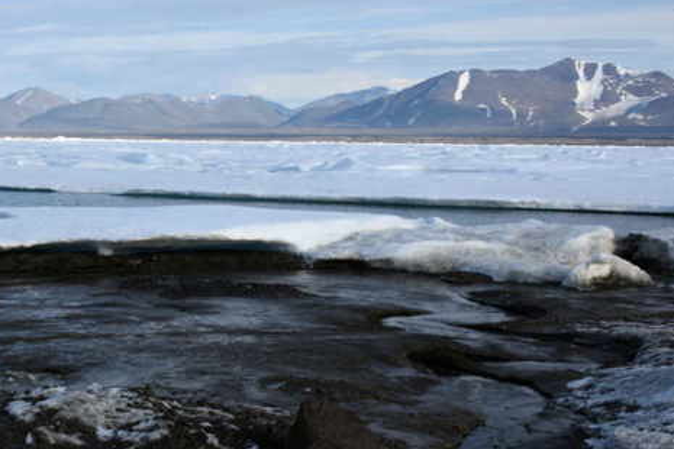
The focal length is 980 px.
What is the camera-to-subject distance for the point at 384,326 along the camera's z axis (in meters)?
8.59

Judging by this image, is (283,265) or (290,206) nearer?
(283,265)

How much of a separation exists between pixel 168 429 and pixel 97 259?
745 cm

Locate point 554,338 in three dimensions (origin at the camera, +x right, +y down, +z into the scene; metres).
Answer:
(1.79, 0.95, 8.35)

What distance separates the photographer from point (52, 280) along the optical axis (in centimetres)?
1089

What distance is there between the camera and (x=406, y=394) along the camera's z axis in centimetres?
623

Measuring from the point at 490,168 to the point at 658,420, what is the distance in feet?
80.1

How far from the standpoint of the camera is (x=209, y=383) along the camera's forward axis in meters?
6.21

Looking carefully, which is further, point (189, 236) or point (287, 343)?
point (189, 236)

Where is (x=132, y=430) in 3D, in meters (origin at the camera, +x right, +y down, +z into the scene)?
(-1.00, 1.01, 4.69)

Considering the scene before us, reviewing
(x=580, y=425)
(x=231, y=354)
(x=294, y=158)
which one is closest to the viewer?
(x=580, y=425)

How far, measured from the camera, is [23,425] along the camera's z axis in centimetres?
468

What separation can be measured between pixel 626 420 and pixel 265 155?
1298 inches

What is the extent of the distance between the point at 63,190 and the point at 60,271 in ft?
35.8

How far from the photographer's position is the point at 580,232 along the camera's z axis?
13077 millimetres

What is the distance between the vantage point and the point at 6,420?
4.77 meters

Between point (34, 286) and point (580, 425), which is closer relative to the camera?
point (580, 425)

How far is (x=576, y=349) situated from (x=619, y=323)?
3.73ft

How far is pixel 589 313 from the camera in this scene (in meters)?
9.42

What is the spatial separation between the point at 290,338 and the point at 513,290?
3891 mm

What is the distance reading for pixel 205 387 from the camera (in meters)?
6.07

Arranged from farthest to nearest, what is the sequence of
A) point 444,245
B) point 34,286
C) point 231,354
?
point 444,245 > point 34,286 > point 231,354

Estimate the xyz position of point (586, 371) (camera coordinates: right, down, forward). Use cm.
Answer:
(175, 105, 710)
